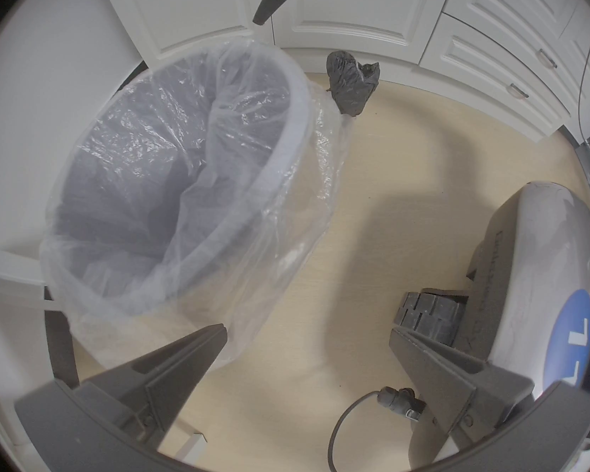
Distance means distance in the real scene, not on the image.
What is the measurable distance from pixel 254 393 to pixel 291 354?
0.337 feet

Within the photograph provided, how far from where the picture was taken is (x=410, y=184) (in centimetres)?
32.7

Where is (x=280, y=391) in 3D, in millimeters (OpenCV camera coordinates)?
(-27, 258, 247)

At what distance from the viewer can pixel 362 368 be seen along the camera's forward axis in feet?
0.813

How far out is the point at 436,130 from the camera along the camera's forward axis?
0.368 meters

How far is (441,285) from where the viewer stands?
10.79 inches

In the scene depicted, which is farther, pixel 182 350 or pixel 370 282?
pixel 370 282

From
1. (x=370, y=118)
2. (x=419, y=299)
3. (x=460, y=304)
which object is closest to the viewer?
(x=460, y=304)

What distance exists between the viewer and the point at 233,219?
0.071 metres

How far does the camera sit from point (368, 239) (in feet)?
0.997

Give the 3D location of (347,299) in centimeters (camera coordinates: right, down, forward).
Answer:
(8.5, 10.4, 28.0)

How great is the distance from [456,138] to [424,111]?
0.119 metres

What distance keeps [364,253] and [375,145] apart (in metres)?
0.242

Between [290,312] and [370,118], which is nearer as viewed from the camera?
[290,312]

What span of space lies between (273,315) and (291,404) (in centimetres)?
16.3

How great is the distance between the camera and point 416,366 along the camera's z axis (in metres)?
0.058

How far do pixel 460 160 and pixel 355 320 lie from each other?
47.5cm

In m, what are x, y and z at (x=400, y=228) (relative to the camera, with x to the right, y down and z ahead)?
(0.194, -0.014, 0.305)

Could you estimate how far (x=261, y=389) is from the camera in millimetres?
249

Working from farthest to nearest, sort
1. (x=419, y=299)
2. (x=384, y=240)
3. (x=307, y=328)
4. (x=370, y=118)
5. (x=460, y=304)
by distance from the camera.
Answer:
(x=370, y=118), (x=384, y=240), (x=307, y=328), (x=419, y=299), (x=460, y=304)

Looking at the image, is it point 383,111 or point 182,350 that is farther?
point 383,111

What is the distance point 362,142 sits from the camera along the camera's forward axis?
14.10 inches

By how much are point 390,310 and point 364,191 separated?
0.220 m
